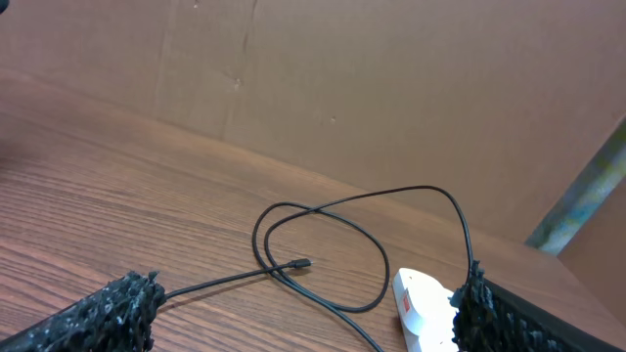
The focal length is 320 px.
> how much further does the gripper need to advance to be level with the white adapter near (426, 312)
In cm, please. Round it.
About 15 centimetres
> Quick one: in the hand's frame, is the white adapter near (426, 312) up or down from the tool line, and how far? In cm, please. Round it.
18 centimetres down
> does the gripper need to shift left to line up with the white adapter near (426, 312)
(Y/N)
N
